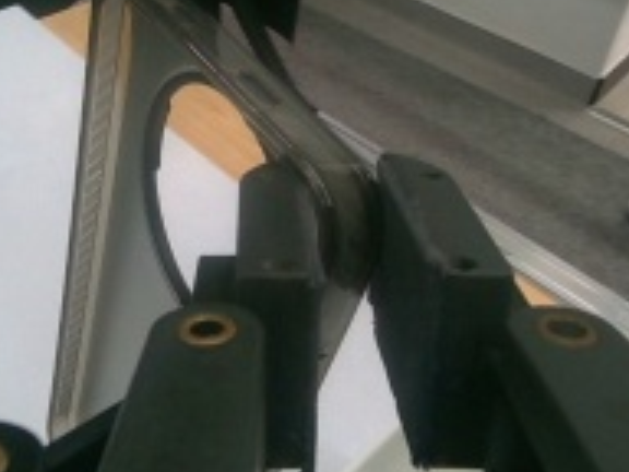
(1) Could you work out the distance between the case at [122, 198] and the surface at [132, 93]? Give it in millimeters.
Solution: 28 mm
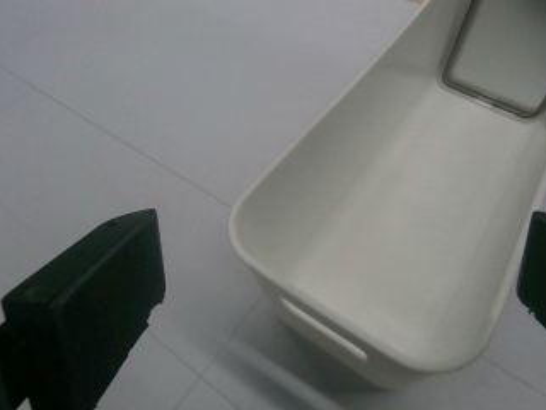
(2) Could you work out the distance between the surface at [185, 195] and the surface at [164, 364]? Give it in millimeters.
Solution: 115 mm
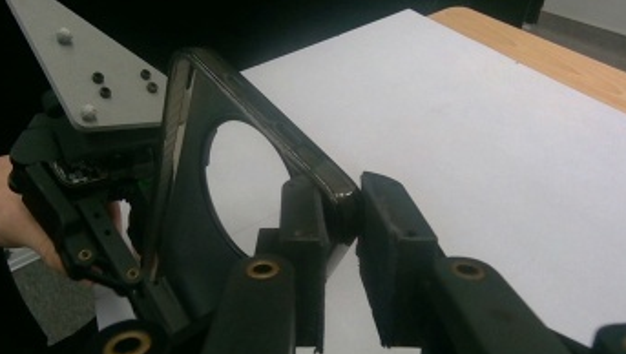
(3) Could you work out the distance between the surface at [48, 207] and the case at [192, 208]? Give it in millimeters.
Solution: 77 mm
